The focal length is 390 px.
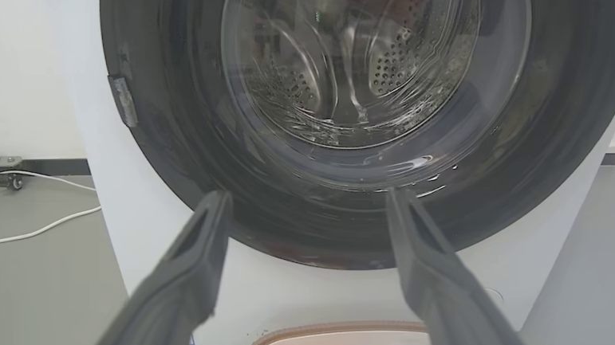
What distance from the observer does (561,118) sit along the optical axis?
383 millimetres

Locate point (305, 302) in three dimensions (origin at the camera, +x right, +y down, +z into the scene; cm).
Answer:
(-0.4, 18.6, 56.2)

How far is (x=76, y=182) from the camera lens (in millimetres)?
1082

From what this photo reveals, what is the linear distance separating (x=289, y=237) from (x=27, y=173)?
0.968 m

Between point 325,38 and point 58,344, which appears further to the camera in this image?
point 58,344

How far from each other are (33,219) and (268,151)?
31.42 inches

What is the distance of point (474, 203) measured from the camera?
0.427m

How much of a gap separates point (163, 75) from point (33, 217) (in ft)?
2.663

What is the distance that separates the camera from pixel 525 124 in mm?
396

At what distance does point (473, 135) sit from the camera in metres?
0.441

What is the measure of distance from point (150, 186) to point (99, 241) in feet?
1.720

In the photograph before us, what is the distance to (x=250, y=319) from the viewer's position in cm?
57.4

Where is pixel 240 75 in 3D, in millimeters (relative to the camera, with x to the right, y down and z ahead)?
(-70, -101, 411)

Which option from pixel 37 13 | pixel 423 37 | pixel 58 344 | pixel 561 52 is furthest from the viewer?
pixel 37 13

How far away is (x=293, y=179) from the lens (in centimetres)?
44.6

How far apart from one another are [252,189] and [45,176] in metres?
0.938

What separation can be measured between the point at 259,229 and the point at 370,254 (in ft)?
0.434

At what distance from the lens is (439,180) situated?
1.439 feet

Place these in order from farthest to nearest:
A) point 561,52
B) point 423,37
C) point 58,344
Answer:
point 58,344 → point 423,37 → point 561,52

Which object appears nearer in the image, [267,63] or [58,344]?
[267,63]

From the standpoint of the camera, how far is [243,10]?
0.379 m

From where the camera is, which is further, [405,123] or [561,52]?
[405,123]

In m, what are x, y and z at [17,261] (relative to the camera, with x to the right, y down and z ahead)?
(-0.598, 0.185, 0.824)
